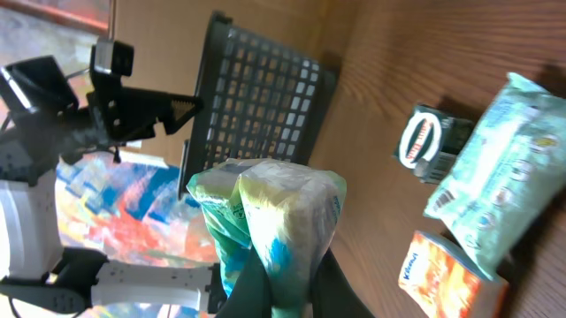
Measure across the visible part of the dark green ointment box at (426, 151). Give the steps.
True span ≈ 6.2 cm
Edge pixels: (415, 174), (446, 113)
Span in pixels = √((446 - 415)² + (174 - 113)²) = 68 px
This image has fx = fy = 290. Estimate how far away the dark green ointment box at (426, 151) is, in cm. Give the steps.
Distance from the camera = focal length × true span / span in pixels = 290 × 6.2 / 68 = 26.4 cm
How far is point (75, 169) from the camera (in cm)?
101.2
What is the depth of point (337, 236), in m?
0.457
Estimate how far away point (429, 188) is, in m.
0.284
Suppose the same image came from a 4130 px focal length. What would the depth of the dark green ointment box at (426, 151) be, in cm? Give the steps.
Distance from the camera = focal length × true span / span in pixels = 4130 × 6.2 / 68 = 376.6 cm
